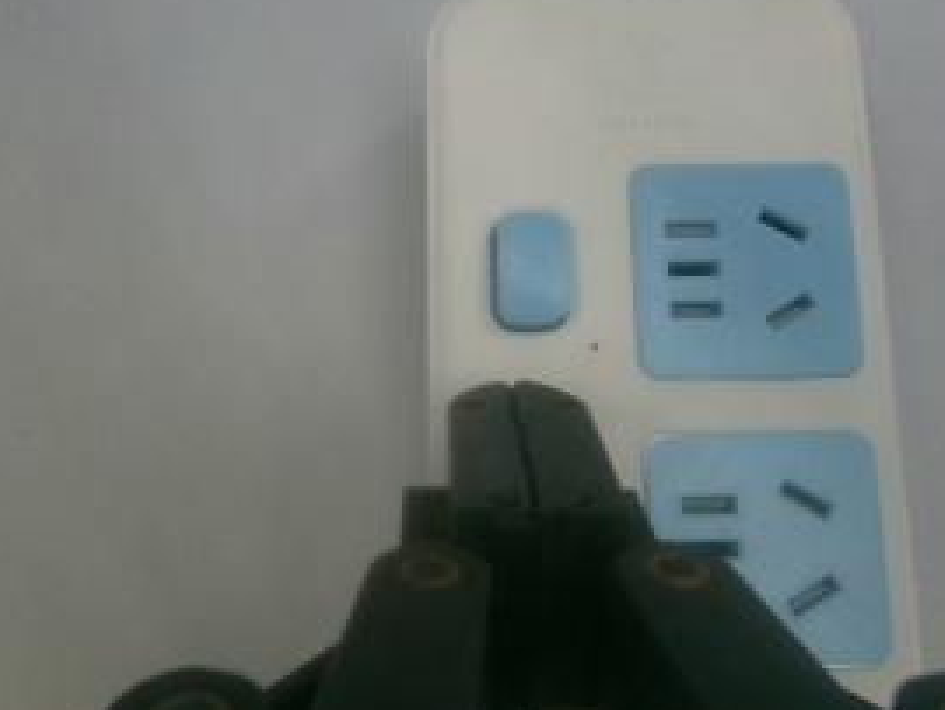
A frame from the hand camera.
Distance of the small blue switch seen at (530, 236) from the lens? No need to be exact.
5 inches

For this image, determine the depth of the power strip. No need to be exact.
5 inches

